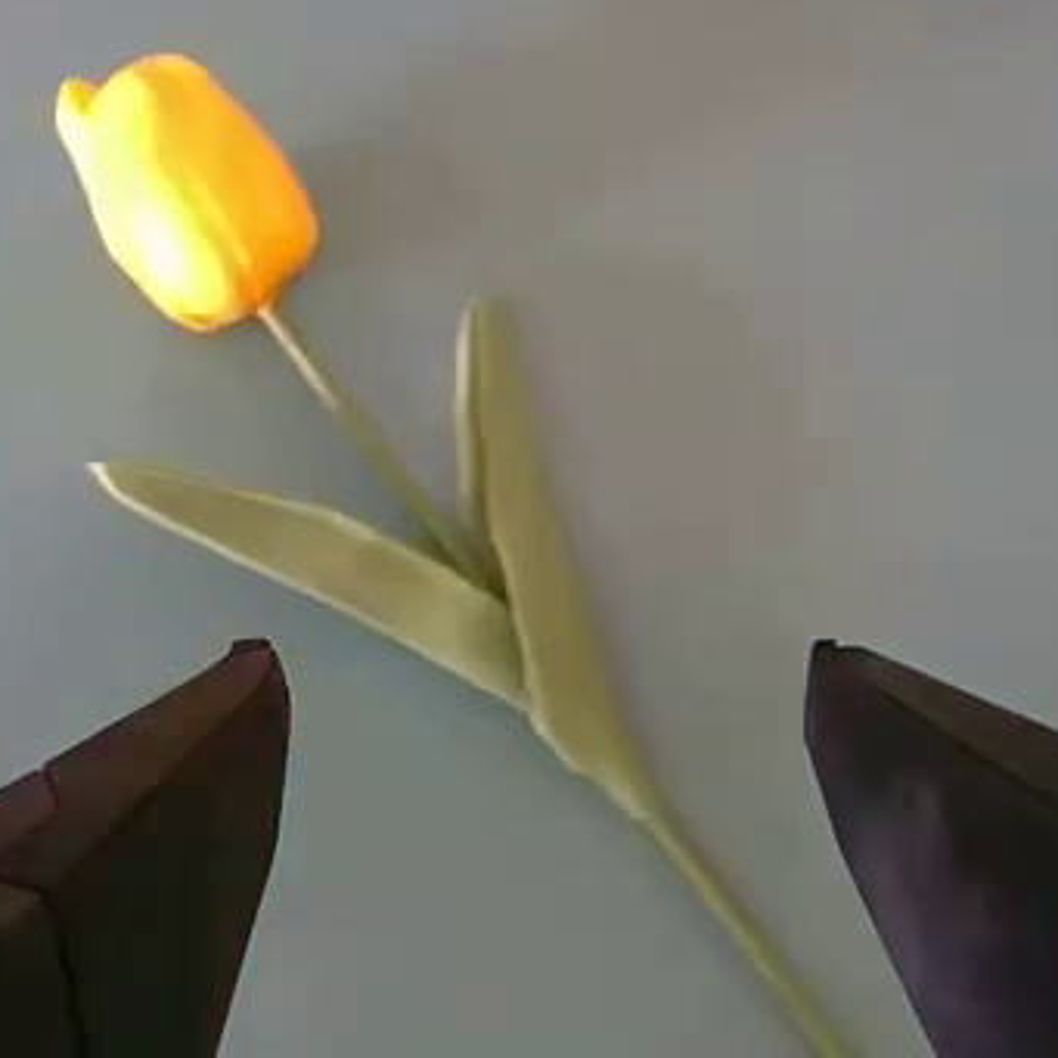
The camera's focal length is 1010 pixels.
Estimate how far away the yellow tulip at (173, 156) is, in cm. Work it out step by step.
Actual size ≈ 4.4 cm
Edge pixels: (128, 65), (251, 312)
Apparent size = √((251 - 128)² + (312 - 65)²) = 276 px
Depth = focal length · actual size / apparent size = 1010 · 4.4 / 276 = 16.1 cm
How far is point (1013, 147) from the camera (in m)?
0.206
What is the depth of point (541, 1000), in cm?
19.6
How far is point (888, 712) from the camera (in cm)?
8.9
